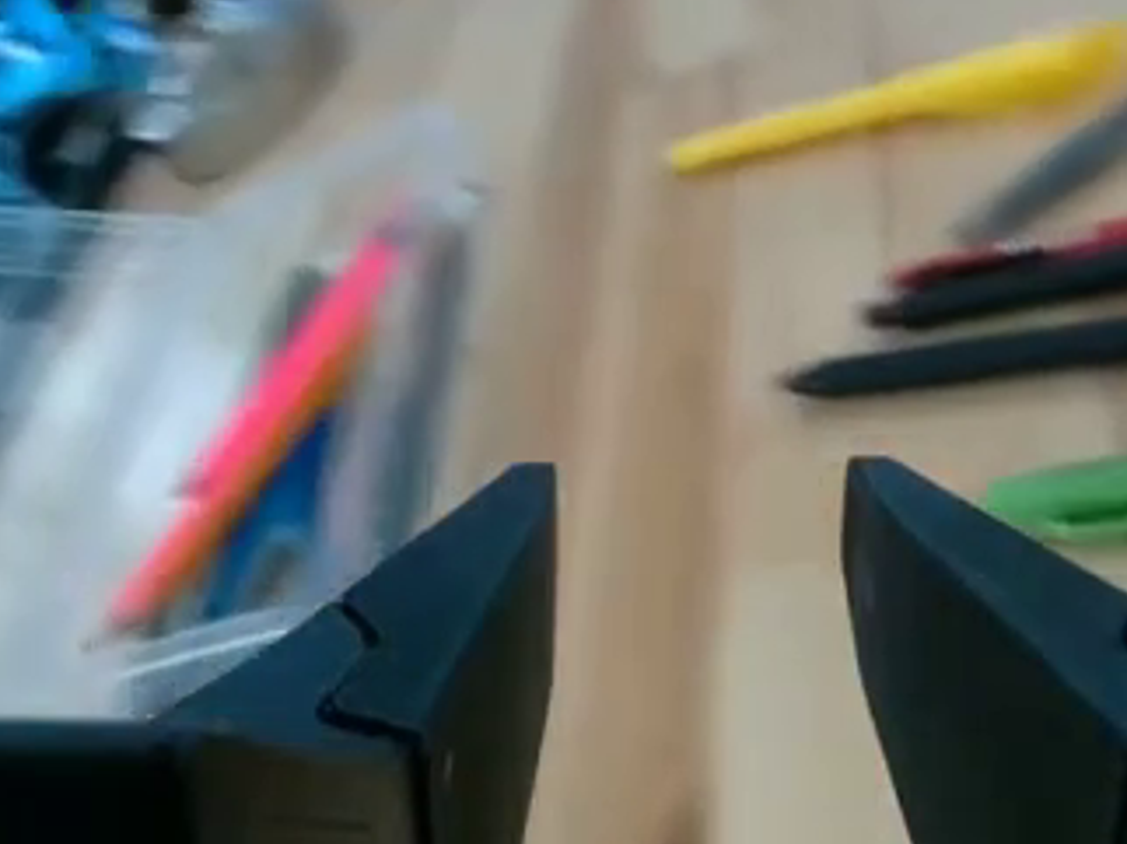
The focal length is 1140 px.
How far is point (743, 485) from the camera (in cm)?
27.1
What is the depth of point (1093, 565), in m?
0.213
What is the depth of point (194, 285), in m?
0.519
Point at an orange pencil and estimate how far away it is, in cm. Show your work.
Location: (309, 365)
Endpoints: (106, 632), (400, 253)
Size in the image = sqrt((400 - 106)**2 + (632 - 253)**2) = 480 px
True size ~ 15.7 cm
Distance from the camera = focal length * true size / size in the image = 1140 * 15.7 / 480 = 37.3 cm
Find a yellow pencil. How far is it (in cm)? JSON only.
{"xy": [1041, 68], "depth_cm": 29.3}
